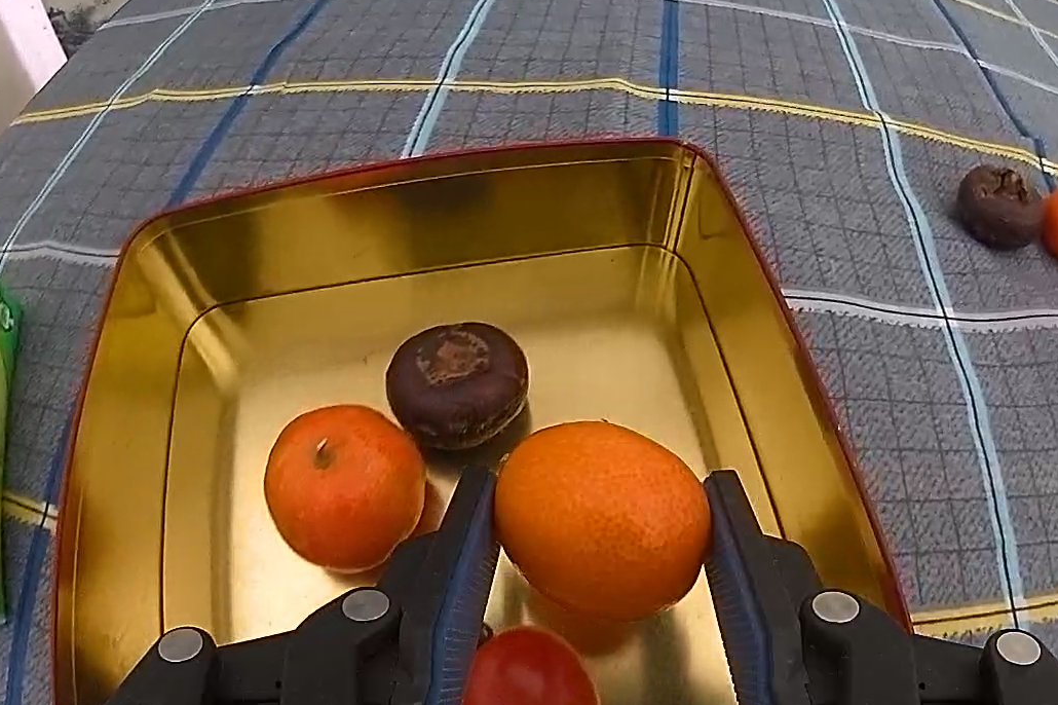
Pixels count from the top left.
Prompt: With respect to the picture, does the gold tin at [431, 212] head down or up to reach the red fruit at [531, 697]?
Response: down

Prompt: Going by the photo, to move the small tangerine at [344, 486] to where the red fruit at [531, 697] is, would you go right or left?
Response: right

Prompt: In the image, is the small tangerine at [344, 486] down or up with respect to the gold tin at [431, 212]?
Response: down

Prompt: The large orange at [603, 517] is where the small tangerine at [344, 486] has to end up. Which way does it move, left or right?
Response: right

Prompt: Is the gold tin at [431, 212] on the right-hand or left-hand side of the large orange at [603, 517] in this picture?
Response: left

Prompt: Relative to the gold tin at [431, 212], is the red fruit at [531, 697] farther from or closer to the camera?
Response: closer

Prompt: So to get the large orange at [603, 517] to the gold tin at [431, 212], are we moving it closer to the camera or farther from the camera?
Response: farther

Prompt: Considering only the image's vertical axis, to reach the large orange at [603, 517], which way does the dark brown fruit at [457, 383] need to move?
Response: down

